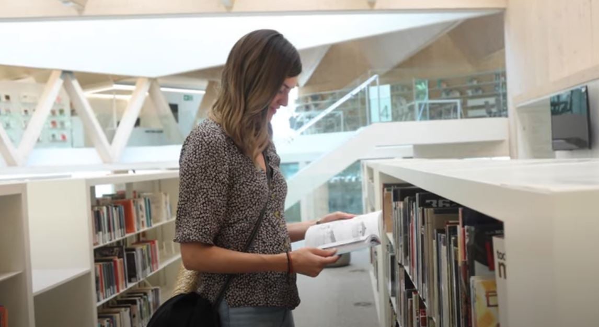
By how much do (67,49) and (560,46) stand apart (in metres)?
9.95

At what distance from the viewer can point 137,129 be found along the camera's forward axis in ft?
51.7

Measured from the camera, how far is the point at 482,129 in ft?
36.1

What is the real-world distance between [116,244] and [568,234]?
16.9ft

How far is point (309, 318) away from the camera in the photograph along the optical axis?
616 centimetres

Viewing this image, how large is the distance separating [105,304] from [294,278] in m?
4.00

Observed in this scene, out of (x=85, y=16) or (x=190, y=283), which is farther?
(x=85, y=16)

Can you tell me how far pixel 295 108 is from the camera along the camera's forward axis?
40.8ft

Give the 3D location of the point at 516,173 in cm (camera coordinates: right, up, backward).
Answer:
(47, -2, -126)

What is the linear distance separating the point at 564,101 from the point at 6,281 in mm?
6350

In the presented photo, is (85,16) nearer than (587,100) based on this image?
No

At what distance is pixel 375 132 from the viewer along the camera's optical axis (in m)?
11.6

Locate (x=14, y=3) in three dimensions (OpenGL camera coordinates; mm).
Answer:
(-4327, 2428, -8797)

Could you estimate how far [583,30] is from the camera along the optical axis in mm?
6840

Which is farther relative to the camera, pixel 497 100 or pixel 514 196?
pixel 497 100

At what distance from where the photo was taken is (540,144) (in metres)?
8.80

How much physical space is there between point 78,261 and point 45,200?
0.55 metres

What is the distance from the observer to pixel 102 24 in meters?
12.1

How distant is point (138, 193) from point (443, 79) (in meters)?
7.61

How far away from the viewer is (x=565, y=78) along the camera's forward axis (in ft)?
22.3

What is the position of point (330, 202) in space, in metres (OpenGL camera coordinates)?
(0.65, -0.84, -12.34)

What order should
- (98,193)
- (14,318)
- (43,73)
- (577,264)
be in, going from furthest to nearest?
(43,73) > (98,193) > (14,318) > (577,264)

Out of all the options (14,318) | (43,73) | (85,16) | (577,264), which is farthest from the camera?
(43,73)
